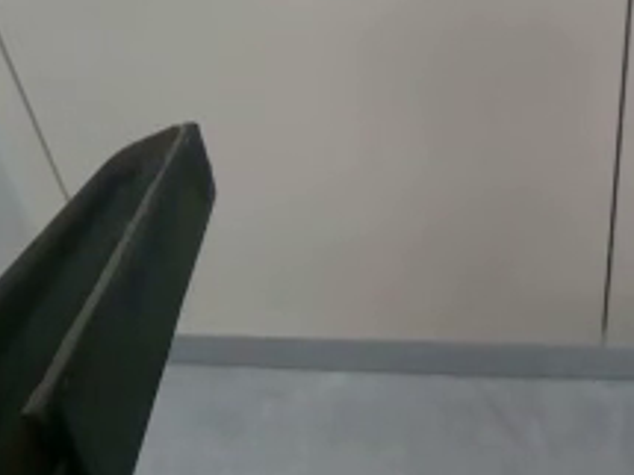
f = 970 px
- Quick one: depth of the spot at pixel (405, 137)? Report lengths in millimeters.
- The spot at pixel (405, 137) sits about 633 millimeters away.
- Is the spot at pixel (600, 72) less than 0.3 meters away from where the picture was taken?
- no
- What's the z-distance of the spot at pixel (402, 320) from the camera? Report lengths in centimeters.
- I'd estimate 76.5 centimeters.
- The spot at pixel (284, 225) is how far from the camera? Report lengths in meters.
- 0.713 meters.
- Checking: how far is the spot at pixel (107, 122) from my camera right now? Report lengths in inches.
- Its depth is about 26.5 inches.
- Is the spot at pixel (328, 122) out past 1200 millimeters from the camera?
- no
